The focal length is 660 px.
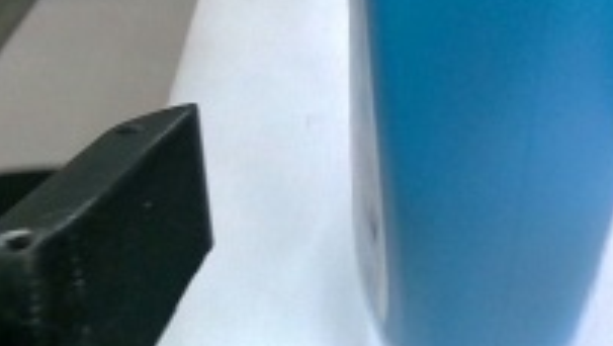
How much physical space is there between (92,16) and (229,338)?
4.579 ft

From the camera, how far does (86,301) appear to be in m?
0.074

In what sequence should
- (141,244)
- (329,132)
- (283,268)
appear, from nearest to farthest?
(141,244), (283,268), (329,132)

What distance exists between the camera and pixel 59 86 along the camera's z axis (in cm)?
133.4

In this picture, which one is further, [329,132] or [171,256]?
[329,132]

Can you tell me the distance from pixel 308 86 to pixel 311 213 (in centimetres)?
6.9

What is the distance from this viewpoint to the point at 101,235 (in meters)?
0.077

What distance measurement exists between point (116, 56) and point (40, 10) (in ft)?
0.841

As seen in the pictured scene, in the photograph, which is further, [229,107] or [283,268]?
[229,107]

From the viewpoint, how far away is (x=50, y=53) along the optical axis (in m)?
1.409

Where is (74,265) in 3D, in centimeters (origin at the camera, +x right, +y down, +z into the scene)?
(-2.3, 0.9, 7.2)

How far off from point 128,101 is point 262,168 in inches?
42.82

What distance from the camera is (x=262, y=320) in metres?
0.216

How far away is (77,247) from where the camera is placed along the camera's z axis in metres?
0.072

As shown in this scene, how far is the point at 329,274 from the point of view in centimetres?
22.4

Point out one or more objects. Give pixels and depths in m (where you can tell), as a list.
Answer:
- white sheet [265,40]: 0.311 m
- bottle [505,40]

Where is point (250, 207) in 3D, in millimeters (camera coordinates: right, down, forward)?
(-19, 12, 245)

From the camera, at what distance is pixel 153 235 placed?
8.8 cm
